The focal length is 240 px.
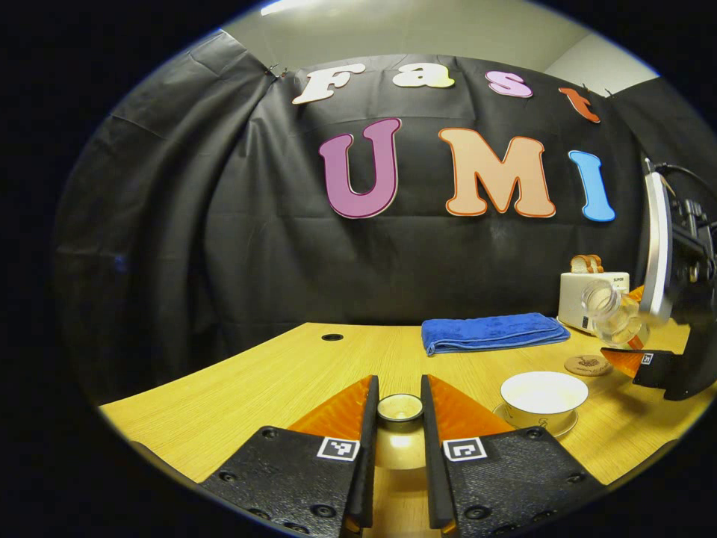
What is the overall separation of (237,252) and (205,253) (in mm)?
95

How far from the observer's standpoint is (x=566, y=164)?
0.468 metres

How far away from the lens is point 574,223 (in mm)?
479

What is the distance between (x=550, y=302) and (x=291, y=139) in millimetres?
1019

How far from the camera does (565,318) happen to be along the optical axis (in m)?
0.447

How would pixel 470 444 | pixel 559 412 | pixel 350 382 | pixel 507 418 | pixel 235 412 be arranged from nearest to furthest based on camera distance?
pixel 470 444
pixel 559 412
pixel 507 418
pixel 235 412
pixel 350 382

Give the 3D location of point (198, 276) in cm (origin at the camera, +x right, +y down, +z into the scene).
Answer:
(-41.5, 1.8, 51.3)

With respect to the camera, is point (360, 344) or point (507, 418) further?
point (360, 344)

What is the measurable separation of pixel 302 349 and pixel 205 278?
0.331 m

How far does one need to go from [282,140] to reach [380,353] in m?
0.788

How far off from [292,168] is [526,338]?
82.8 cm

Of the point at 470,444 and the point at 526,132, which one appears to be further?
the point at 526,132

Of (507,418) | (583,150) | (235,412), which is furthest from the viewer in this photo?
(583,150)

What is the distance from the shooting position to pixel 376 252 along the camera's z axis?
2.156ft

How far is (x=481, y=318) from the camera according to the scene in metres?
0.563

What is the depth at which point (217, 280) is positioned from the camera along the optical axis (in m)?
0.554

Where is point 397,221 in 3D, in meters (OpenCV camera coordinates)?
(0.104, -0.148, 0.633)

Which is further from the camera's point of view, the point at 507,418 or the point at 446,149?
the point at 446,149

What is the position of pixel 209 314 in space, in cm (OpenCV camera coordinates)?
(-40.2, 12.9, 53.6)

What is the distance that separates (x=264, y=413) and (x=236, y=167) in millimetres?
684

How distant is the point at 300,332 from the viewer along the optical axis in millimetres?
612

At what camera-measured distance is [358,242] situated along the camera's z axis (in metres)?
0.670

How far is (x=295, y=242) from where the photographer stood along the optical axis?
0.691 meters
